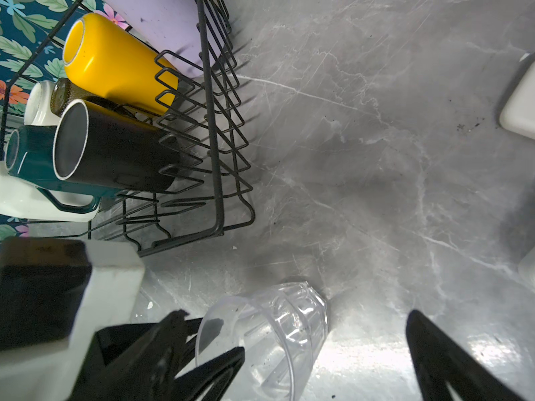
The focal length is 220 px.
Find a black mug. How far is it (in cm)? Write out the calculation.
Position in the image: (107, 149)
Opposite edges: (109, 186), (123, 116)
Size in pixels = sqrt((123 - 109)^2 + (186 - 116)^2) = 71 px
True size ≈ 7.3 cm
Distance from the camera = focal length * true size / size in pixels = 220 * 7.3 / 71 = 22.6 cm
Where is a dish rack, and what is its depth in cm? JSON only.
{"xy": [212, 120], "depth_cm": 15.3}
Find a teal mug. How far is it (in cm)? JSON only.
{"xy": [29, 149], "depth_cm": 25.1}
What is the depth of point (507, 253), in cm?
16.3
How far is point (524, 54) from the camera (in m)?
0.172
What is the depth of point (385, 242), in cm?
20.0
